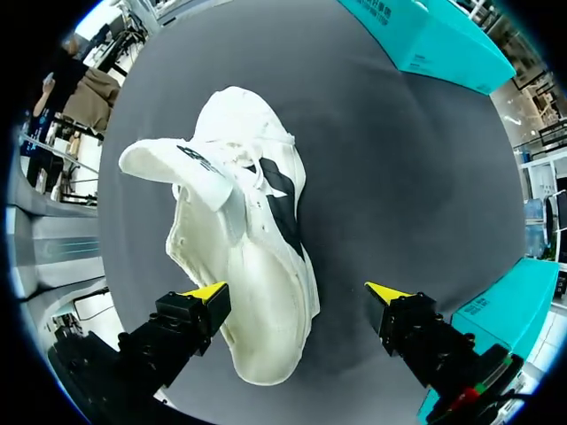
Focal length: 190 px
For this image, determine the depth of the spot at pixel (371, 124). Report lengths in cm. 20.2
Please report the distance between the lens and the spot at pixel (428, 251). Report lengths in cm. 19.3
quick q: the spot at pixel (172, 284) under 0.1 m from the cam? No
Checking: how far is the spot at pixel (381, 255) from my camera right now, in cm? 19.8
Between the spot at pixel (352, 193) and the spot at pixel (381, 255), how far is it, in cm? 8.0
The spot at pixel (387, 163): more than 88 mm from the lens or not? Yes
